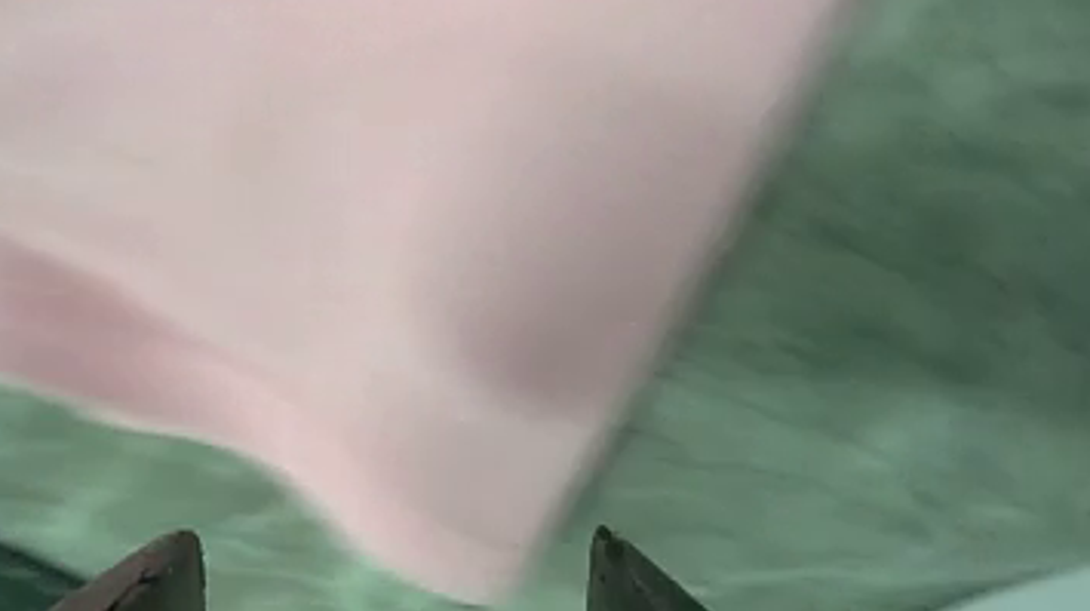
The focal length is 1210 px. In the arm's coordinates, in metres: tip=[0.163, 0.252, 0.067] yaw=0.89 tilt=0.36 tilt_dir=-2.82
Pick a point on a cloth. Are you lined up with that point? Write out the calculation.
Cloth: at (280, 75)
Spot straight below the gripper: (505, 330)
Error right in the picture ~ -0.034 m
Error up in the picture ~ 0.038 m
Picture right, in the arm's axes = (cos(yaw), sin(yaw)) = (cos(0.89), sin(0.89)) = (0.629, 0.777)
Picture up, in the arm's axes = (-sin(yaw), cos(yaw)) = (-0.777, 0.629)
Move = error right * picture right + error up * picture up = -0.034 * (0.629, 0.777) + 0.038 * (-0.777, 0.629) = (-0.051, -0.003) m
Target = tip + move = (0.163, 0.252) + (-0.051, -0.003) = (0.112, 0.249) m
Length of the move = sqrt((-0.051)**2 + (-0.003)**2) = 0.051 m
Lined up (within 0.02 m)? 0.051 >= 0.02, so no
